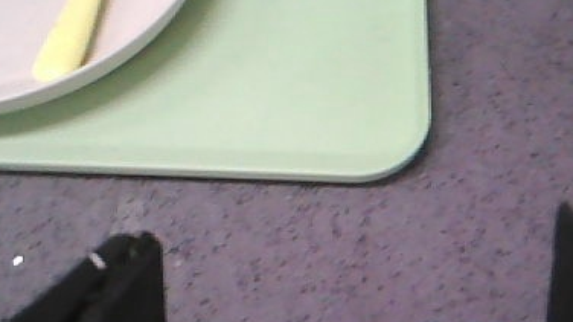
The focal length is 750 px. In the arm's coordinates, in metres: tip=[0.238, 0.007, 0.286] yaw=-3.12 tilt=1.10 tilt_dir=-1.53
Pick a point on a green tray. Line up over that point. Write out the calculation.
Green tray: pixel (288, 70)
Spot straight below the gripper: below the picture
Offset right in the picture ≈ -0.038 m
Offset up in the picture ≈ 0.198 m
Picture right, in the arm's axes = (cos(yaw), sin(yaw)) = (cos(-3.12), sin(-3.12)) = (-1.000, -0.022)
Picture up, in the arm's axes = (-sin(yaw), cos(yaw)) = (0.022, -1.000)
Move = offset right · picture right + offset up · picture up = -0.038 · (-1.000, -0.022) + 0.198 · (0.022, -1.000) = (0.042, -0.197) m
Target = tip + move = (0.238, 0.007) + (0.042, -0.197) = (0.280, -0.190) m
Distance to move = √(0.042² + (-0.197)²) = 0.201 m
Lined up before moving (within 0.02 m)? 0.201 ≥ 0.02, so no
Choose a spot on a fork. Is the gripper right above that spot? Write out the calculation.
Fork: pixel (64, 48)
Spot straight below the gripper: below the picture
Offset right in the picture ≈ -0.148 m
Offset up in the picture ≈ 0.208 m
Picture right, in the arm's axes = (cos(yaw), sin(yaw)) = (cos(-3.12), sin(-3.12)) = (-1.000, -0.022)
Picture up, in the arm's axes = (-sin(yaw), cos(yaw)) = (0.022, -1.000)
Move = offset right · picture right + offset up · picture up = -0.148 · (-1.000, -0.022) + 0.208 · (0.022, -1.000) = (0.153, -0.205) m
Target = tip + move = (0.238, 0.007) + (0.153, -0.205) = (0.391, -0.198) m
Distance to move = √(0.153² + (-0.205)²) = 0.256 m
Lined up (within 0.02 m)? 0.256 ≥ 0.02, so no
